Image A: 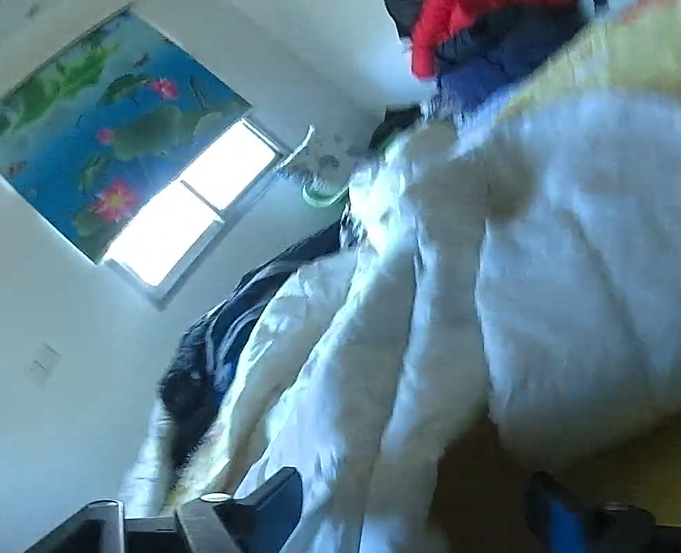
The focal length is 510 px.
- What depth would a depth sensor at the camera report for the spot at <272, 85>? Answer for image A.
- 2.92 metres
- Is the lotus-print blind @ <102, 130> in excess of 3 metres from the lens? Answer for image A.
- no
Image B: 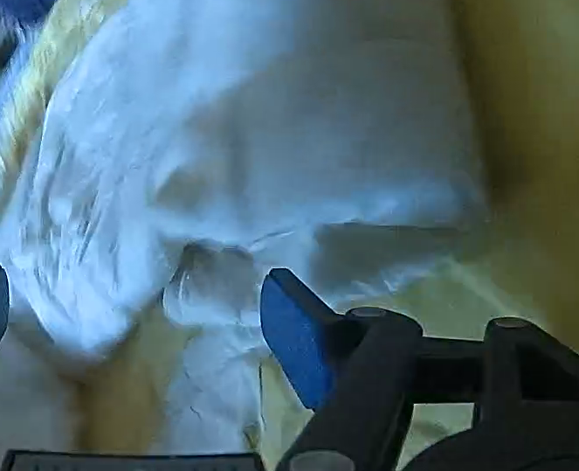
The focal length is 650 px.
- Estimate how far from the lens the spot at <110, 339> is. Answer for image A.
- 2.21 metres
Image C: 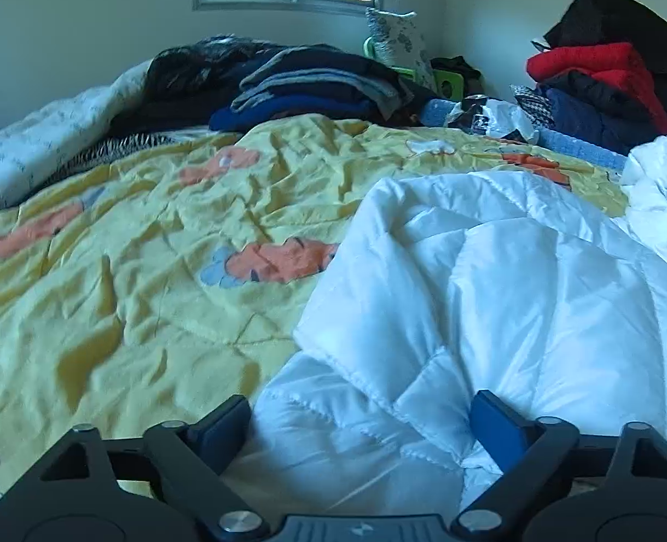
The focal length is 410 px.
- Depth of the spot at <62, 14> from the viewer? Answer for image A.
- 2.46 metres
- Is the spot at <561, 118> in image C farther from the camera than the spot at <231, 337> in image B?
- yes
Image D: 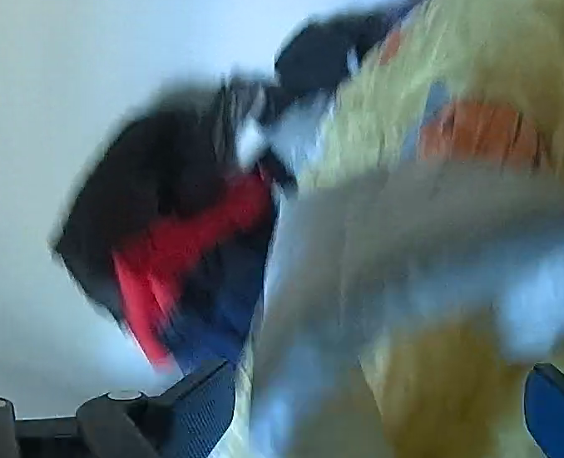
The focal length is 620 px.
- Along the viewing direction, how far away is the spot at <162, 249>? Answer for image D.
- 1.69 metres
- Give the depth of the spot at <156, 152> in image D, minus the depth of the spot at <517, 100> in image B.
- 1.71 metres
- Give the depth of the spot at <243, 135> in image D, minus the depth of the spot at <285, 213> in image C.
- 1.49 metres
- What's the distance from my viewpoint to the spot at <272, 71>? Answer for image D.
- 2.05 metres
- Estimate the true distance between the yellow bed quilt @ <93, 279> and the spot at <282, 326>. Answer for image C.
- 0.13 metres
